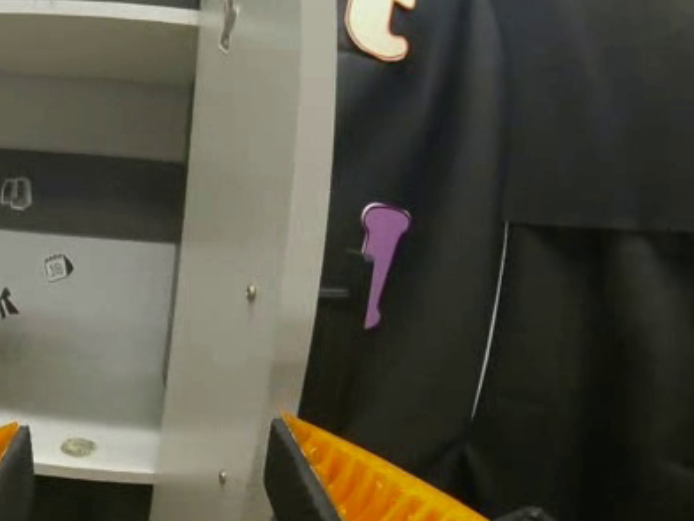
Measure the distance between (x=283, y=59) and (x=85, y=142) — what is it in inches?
17.95

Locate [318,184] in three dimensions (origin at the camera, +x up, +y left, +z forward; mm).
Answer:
(30, 9, 186)

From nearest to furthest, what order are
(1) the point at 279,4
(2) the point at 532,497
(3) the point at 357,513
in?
(3) the point at 357,513 < (1) the point at 279,4 < (2) the point at 532,497

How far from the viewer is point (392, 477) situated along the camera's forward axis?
0.397 feet

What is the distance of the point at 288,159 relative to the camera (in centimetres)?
18.9

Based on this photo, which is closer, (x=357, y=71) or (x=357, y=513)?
(x=357, y=513)

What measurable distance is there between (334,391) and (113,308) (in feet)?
2.04

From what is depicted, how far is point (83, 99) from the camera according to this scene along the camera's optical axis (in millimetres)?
544

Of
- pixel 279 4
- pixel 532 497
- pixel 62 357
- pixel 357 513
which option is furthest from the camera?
pixel 532 497

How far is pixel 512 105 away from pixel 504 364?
656mm

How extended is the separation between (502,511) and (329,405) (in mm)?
549

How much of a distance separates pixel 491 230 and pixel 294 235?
108.0 centimetres

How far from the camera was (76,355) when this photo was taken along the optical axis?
0.58 meters

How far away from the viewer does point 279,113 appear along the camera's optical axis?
200mm

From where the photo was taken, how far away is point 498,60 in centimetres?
116.0

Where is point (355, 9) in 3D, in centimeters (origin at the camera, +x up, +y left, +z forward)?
(57.7, -6.6, 100.4)

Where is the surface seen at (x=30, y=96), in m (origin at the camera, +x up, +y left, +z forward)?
(0.225, 0.355, 0.519)

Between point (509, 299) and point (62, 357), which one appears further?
point (509, 299)

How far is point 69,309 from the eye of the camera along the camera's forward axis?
1.876 ft

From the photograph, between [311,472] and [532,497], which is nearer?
[311,472]

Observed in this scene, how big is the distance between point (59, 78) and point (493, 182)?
0.95m

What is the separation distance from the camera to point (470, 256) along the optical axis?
118.4 centimetres

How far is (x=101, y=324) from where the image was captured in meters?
0.59
